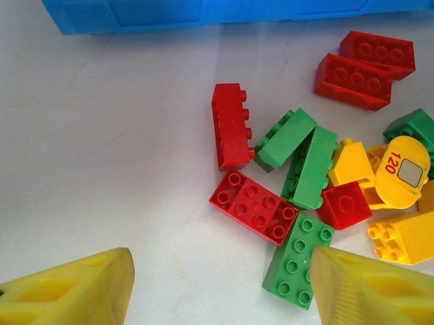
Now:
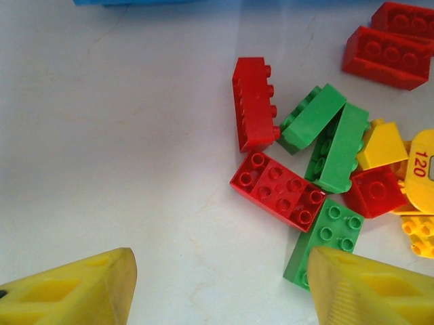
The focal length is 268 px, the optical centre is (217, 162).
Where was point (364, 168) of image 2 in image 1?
[334, 185]
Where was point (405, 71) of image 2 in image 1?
[370, 94]
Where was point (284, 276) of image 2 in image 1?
[263, 287]
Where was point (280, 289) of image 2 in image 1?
[259, 299]
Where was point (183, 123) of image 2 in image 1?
[165, 144]
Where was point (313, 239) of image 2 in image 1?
[288, 251]
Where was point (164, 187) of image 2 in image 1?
[147, 205]
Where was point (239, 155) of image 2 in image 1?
[218, 173]
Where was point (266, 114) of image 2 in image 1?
[242, 136]
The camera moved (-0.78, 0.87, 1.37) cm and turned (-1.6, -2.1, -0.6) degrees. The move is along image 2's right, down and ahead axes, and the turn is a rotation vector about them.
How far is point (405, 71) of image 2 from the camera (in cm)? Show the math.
Same point in image 1: (370, 94)
Lens distortion: small
Corrected for the turn = (370, 94) rotated by (1.6, 2.1, 0.6) degrees = (385, 86)
Shift in x = 385 - 405 = -20 px
Pixels from centre = 385 - 217 = 168 px
Depth = (focal length * move right - pixels from centre * move ahead) / shift = (268 * (-0.78) - 168 * 1.37) / (-20) = (-209.04 - 230.16) / (-20) = -439.2 / (-20) = 22.0 cm
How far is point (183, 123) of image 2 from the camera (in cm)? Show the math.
Same point in image 1: (165, 144)
Lens distortion: small
Corrected for the turn = (165, 144) rotated by (1.6, 2.1, 0.6) degrees = (175, 136)
Shift in y = 136 - 123 = 13 px
Pixels from centre = 136 - 162 = -26 px
Depth = (focal length * move down - pixels from centre * move ahead) / shift = (268 * 0.87 - (-26) * 1.37) / 13 = (233.16 - (-35.62)) / 13 = 268.78 / 13 = 20.7 cm
